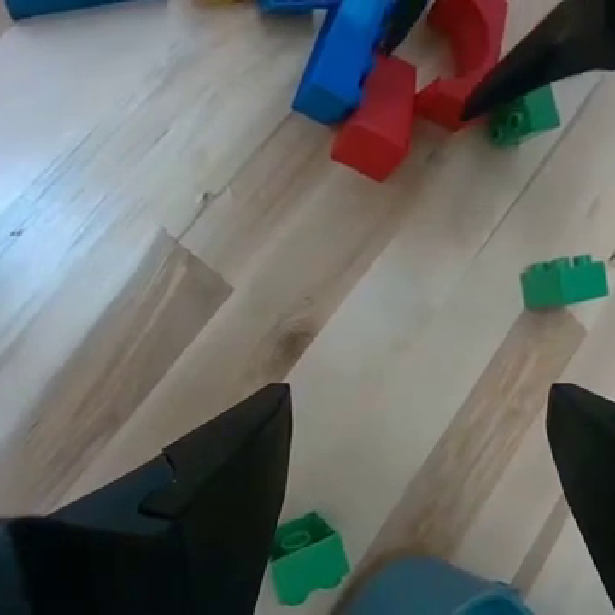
Sliding a ruler held flat across the picture from its top edge downward, which of the green brick at pixel (308, 561) or the blue block at pixel (342, 57) does the ruler reach first?
Answer: the blue block
Which side edge, right or left, could the smooth teal bin at pixel (417, 588) reach only after the longer sideways trip?
Answer: left
